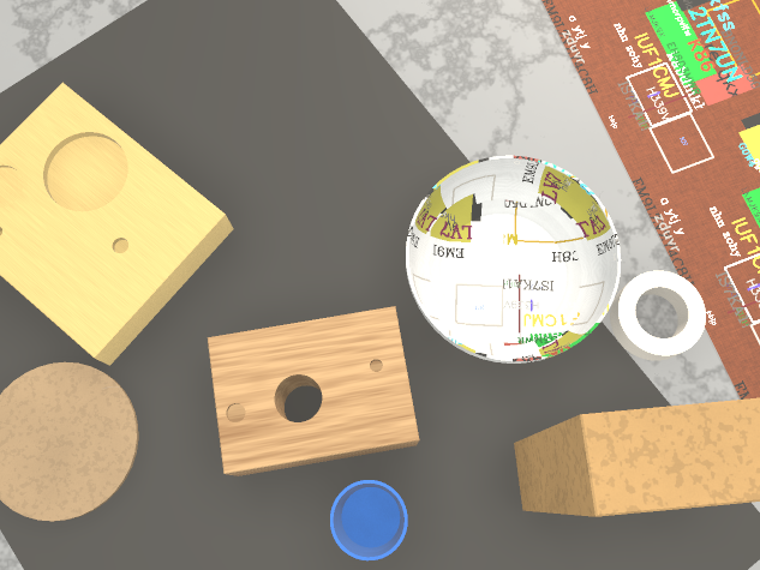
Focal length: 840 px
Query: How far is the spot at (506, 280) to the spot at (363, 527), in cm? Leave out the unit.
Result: 17
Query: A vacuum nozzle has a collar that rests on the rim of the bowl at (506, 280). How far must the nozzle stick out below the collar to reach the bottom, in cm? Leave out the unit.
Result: 4
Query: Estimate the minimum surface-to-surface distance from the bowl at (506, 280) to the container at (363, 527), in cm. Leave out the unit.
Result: 9
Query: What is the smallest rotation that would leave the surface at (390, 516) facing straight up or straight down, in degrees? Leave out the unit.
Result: 0
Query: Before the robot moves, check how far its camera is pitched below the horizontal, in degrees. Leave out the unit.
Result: 76
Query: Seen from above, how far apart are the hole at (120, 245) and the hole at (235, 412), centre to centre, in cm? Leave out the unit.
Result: 13
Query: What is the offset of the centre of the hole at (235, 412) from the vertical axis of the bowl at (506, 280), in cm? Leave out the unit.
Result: 18
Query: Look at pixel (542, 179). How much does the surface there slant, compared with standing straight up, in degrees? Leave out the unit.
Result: 17
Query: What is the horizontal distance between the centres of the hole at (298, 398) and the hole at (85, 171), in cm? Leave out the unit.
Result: 20
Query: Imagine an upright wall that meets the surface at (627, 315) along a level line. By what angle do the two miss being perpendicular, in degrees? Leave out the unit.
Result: 0
